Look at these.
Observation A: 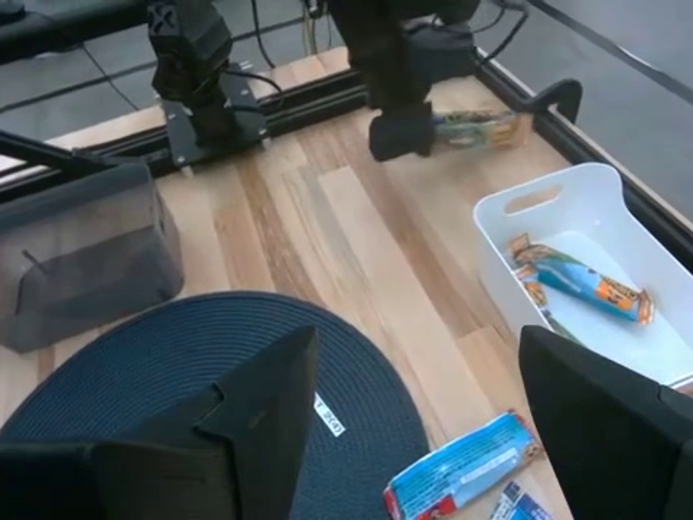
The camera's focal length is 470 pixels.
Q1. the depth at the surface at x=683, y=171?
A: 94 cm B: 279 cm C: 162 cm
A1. C: 162 cm

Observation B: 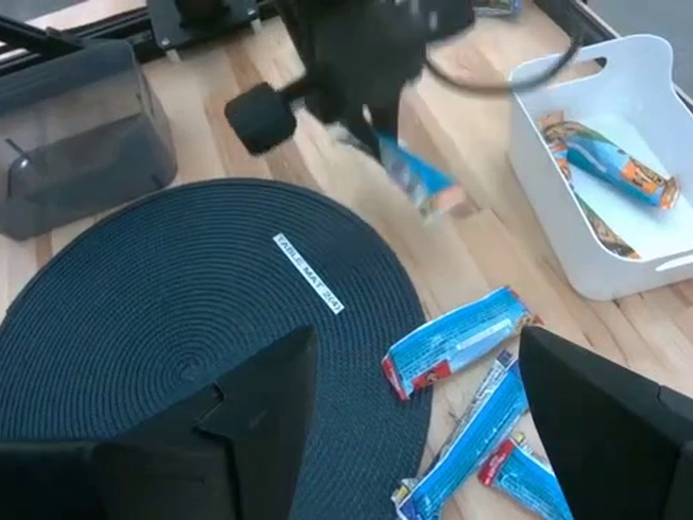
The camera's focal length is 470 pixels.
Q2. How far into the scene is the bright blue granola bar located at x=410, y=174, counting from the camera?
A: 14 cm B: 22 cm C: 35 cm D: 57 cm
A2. C: 35 cm

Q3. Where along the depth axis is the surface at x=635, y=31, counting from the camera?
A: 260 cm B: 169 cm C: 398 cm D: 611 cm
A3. B: 169 cm

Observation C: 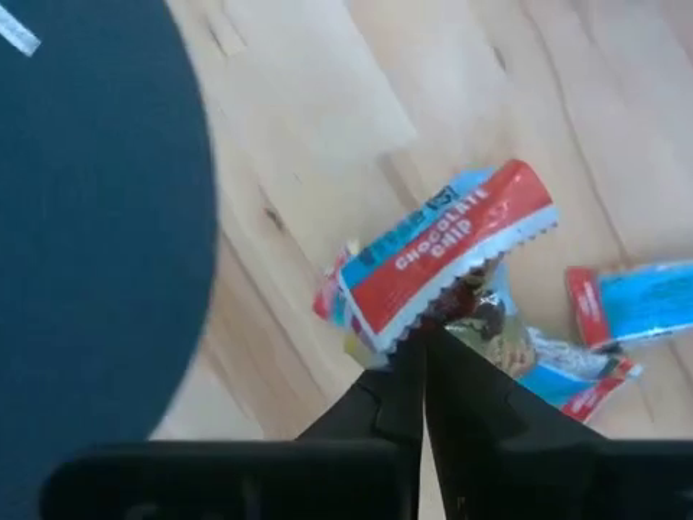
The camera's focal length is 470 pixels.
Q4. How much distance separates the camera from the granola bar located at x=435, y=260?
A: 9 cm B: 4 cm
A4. A: 9 cm

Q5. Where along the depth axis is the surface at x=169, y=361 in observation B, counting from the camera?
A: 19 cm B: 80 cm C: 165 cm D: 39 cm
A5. D: 39 cm

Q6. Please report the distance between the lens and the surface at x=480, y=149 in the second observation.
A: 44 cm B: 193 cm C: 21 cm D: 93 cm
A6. A: 44 cm

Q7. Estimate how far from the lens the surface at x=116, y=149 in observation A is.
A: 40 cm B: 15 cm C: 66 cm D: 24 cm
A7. C: 66 cm

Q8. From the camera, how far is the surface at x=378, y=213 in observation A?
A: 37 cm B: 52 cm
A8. B: 52 cm

